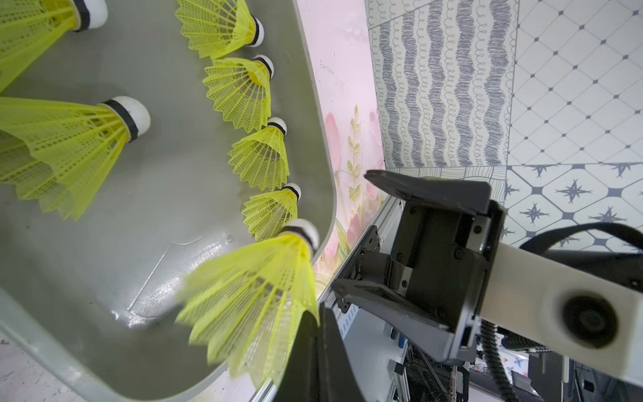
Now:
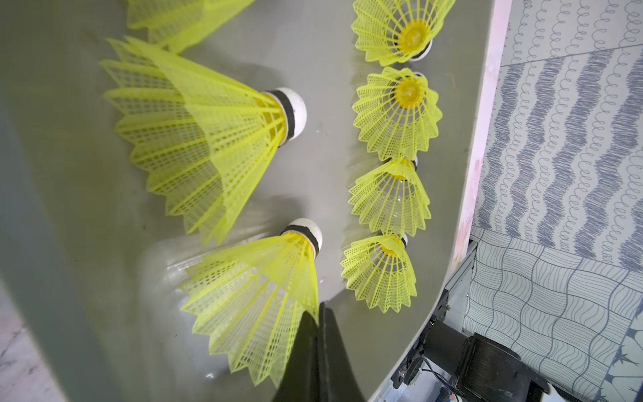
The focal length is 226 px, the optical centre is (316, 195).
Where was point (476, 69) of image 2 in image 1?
[300, 43]
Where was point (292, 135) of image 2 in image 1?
[137, 130]
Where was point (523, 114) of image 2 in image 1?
[400, 64]
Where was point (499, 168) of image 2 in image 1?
[396, 114]
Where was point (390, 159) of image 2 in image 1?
[254, 129]
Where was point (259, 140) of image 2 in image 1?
[87, 138]
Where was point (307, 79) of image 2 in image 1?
[150, 84]
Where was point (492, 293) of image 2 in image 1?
hidden
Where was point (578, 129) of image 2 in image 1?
[437, 67]
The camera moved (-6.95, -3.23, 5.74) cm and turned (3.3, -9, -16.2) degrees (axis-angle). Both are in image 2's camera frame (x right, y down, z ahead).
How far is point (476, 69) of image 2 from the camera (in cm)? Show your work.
In image 1: (300, 43)
Lens distortion: small, but non-square pixels can throw off triangulation
Depth by eye ≈ 18.2 cm
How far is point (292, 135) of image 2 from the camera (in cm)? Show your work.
In image 1: (137, 130)
Lens distortion: small
With the camera's turn undone = (137, 130) rotated by (-3.3, 9, 16.2) degrees = (211, 112)
Disparity in x = 211 − 292 = -81 px
Pixels from centre = 211 − 316 = -105 px
Depth = (focal length × move right − pixels from centre × move ahead) / disparity = (226 × (-6.95) − (-105) × 5.74) / (-81) = (-1570.7 − (-602.7)) / (-81) = -968 / (-81) = 12.0 cm
